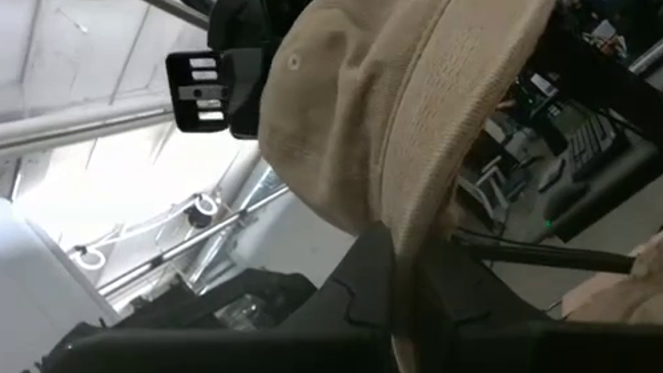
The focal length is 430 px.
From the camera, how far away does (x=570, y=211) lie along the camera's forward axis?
37.27 inches

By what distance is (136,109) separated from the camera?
299.9 cm

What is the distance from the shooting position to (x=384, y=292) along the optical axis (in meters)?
0.069

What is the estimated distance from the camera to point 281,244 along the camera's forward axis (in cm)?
526.2

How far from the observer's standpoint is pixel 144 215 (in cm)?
410.3

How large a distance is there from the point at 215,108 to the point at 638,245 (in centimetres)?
77.2

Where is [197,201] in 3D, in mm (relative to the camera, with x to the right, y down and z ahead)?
(-1385, 154, 4571)

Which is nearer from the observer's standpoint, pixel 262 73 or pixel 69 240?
pixel 262 73

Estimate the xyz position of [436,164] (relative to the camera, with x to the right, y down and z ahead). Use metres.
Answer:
(0.022, -0.005, 0.091)

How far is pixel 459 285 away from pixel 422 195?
0.085 feet

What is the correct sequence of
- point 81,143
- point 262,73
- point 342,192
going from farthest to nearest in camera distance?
1. point 81,143
2. point 262,73
3. point 342,192

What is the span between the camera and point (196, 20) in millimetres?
760

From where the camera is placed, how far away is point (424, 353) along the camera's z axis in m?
0.080

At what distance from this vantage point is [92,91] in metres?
2.899

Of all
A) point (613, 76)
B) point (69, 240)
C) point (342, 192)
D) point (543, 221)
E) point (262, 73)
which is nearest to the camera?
point (342, 192)

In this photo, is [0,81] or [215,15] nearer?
[215,15]

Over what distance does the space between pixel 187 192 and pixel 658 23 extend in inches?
163.59

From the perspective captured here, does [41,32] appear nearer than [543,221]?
No

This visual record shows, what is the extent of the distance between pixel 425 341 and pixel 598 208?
1.012 meters

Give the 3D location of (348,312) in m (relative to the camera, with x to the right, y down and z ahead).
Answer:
(0.003, 0.018, 0.063)

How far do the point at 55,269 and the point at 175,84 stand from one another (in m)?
2.535

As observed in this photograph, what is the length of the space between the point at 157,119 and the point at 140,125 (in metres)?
0.146

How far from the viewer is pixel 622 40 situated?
1171mm
